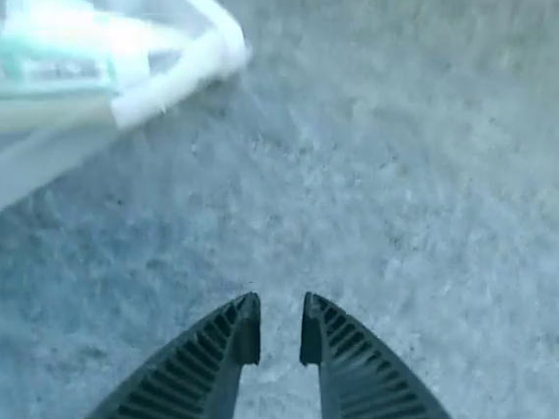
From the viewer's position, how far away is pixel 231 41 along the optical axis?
0.191m

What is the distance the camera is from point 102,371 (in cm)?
15.0

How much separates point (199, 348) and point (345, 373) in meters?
0.033

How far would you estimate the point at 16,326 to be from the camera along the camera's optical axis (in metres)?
0.148

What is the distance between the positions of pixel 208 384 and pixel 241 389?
74mm

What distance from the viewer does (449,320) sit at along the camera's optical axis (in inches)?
7.27

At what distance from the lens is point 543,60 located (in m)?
0.248

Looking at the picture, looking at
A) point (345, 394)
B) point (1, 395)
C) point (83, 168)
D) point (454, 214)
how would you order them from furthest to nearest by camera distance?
point (454, 214) > point (83, 168) > point (1, 395) > point (345, 394)

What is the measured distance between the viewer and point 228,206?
0.578 ft

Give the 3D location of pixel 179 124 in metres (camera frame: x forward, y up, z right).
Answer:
(0.181, 0.034, -0.040)

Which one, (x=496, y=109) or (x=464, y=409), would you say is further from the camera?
(x=496, y=109)

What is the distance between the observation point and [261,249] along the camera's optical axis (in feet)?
0.572

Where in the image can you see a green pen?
[35,72]

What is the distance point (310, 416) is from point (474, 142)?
5.84 inches

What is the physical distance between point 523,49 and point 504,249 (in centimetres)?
12.1

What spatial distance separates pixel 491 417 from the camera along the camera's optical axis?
17.7 centimetres

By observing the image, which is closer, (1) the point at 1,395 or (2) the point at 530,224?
(1) the point at 1,395

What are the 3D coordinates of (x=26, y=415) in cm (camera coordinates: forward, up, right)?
(14.2, -6.5, -8.0)
